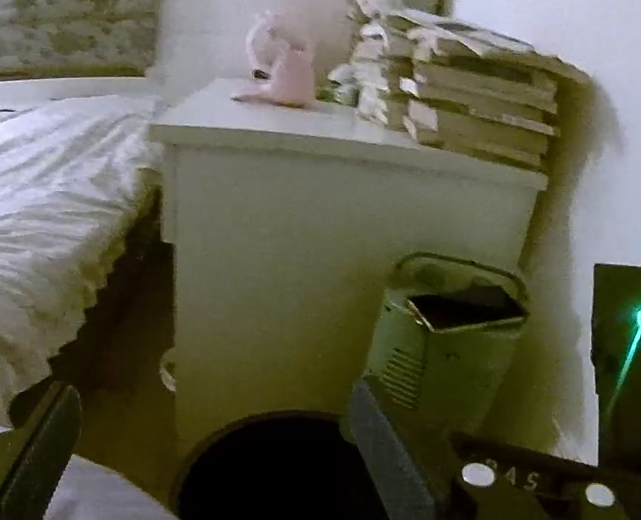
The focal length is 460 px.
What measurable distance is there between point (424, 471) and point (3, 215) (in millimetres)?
1082

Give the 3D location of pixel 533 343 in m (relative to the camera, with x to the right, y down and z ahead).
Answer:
(0.367, 0.134, 0.707)

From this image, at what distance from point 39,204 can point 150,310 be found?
0.597m

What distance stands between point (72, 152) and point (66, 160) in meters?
0.043

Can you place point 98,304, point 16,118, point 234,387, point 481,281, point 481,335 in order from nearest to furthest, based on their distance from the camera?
point 481,335 → point 481,281 → point 234,387 → point 98,304 → point 16,118

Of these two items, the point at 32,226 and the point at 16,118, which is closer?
the point at 32,226

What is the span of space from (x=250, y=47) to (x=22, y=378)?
1359 millimetres

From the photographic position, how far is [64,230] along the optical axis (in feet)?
2.838

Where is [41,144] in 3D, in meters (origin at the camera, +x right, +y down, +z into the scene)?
(-0.908, -0.401, 1.278)

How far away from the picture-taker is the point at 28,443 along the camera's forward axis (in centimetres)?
7.5

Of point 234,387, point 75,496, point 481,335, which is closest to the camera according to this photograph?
point 75,496

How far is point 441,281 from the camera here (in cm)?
66.1

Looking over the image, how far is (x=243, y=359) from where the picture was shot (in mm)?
753

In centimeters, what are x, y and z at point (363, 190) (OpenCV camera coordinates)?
(6.2, -9.8, 64.1)

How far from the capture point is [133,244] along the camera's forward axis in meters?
1.266

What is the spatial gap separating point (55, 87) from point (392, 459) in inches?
76.79

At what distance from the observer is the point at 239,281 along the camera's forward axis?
687mm

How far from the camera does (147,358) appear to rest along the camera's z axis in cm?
122.0

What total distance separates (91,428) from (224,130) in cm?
79.5

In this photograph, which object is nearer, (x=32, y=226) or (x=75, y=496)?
(x=75, y=496)

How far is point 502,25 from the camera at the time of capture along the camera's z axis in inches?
32.76

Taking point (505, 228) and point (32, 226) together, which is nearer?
point (505, 228)

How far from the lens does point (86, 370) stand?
0.933 m
